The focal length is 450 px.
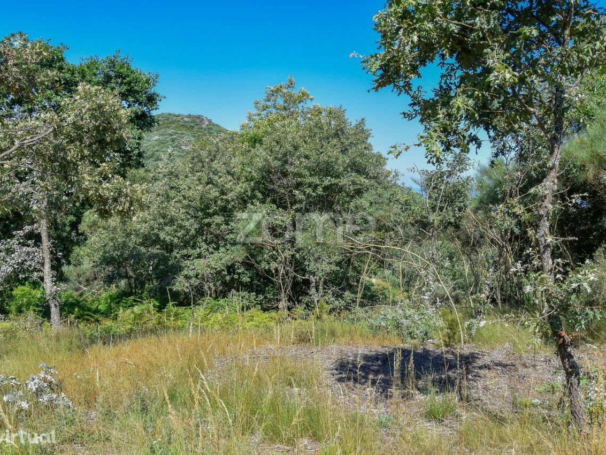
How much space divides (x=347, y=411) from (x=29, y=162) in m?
5.64

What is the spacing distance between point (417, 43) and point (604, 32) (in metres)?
1.38

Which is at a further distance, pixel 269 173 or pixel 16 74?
pixel 269 173

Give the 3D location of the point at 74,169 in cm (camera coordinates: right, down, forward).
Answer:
(-362, -91, 702)

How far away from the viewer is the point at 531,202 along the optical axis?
843cm

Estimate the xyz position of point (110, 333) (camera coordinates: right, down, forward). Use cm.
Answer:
(-363, 199, 837)

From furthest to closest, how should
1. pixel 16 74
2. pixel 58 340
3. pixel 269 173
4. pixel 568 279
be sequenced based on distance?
pixel 269 173 → pixel 58 340 → pixel 16 74 → pixel 568 279

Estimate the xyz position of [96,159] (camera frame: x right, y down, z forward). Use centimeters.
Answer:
(-382, -125, 819)

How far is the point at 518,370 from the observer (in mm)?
5335

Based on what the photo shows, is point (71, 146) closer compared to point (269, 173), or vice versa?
point (71, 146)

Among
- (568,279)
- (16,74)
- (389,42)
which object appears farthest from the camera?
(16,74)

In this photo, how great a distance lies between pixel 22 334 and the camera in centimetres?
808

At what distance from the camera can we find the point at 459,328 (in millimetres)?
6740

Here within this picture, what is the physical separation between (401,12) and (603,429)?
339cm

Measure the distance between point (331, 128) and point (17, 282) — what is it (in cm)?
1119

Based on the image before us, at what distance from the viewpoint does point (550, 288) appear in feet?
10.1

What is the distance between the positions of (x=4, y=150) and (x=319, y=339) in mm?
6897

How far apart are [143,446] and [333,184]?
36.0ft

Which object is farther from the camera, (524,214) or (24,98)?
(24,98)

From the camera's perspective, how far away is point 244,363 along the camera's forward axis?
5138mm

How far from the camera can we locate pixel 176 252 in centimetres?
1415

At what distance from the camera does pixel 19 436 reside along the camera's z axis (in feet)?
10.4

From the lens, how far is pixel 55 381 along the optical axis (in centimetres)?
425
